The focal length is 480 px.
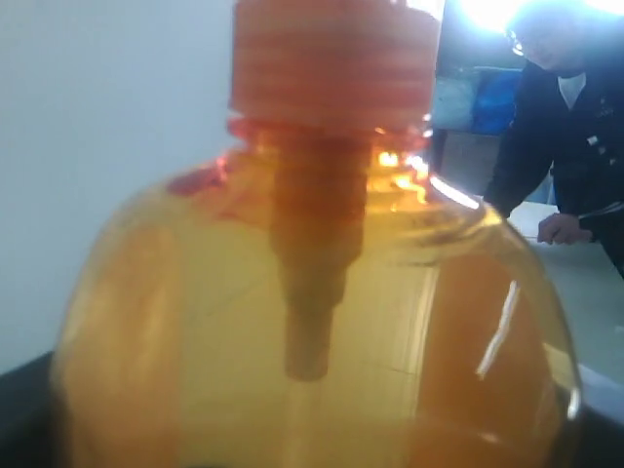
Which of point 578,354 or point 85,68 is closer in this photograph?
point 85,68

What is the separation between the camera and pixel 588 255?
3.628 feet

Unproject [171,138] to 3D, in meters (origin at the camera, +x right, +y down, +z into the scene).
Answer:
(-0.160, -0.084, 0.553)

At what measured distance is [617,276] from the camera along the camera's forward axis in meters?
0.983

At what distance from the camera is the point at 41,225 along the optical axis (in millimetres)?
436

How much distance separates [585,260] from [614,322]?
311 millimetres

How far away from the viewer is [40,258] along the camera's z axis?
44.4 cm

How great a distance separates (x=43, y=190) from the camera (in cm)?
43.0

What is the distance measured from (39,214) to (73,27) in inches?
6.54

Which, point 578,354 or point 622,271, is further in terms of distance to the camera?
point 622,271

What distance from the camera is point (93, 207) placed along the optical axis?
484 millimetres

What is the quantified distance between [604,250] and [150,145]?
108.1 centimetres

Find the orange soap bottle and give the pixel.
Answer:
[313, 323]

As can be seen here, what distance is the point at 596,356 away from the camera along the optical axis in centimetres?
68.9

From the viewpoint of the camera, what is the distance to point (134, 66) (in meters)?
0.482

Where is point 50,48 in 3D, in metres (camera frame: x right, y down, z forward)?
(-0.216, -0.137, 0.404)

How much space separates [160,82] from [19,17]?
0.506ft

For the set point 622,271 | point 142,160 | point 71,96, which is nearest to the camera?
point 71,96
